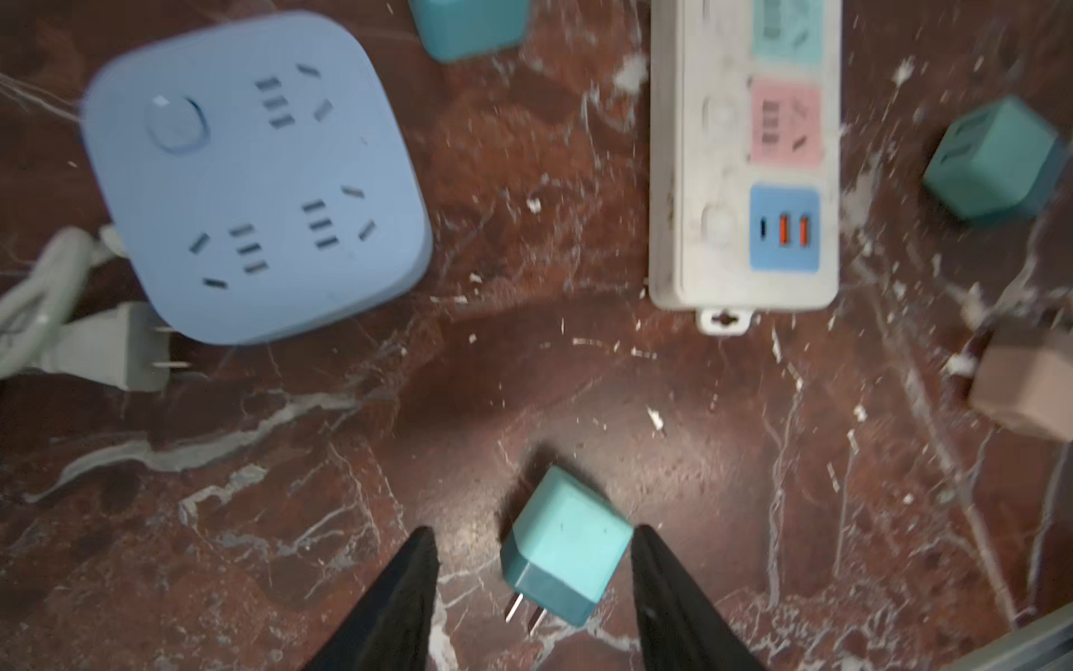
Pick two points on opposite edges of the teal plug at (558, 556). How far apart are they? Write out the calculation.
True size ≈ 4.5 cm
Edge pixels: (509, 532), (608, 582)
Apparent size = sqrt((608 - 509)^2 + (582 - 532)^2) = 111 px
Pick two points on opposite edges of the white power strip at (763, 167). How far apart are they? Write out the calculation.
True size ≈ 8.1 cm
Edge pixels: (651, 166), (838, 168)
Apparent size = sqrt((838 - 651)^2 + (168 - 166)^2) = 187 px
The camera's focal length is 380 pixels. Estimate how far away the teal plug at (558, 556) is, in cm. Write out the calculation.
Depth = focal length * true size / apparent size = 380 * 4.5 / 111 = 15.4 cm
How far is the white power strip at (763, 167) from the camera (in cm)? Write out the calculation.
Depth = focal length * true size / apparent size = 380 * 8.1 / 187 = 16.5 cm
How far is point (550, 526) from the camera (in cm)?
15.3
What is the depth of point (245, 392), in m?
0.16
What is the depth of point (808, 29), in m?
0.16
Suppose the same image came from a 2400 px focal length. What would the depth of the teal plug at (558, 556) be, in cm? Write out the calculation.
Depth = focal length * true size / apparent size = 2400 * 4.5 / 111 = 97.3 cm
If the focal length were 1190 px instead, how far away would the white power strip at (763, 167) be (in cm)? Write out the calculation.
Depth = focal length * true size / apparent size = 1190 * 8.1 / 187 = 51.5 cm
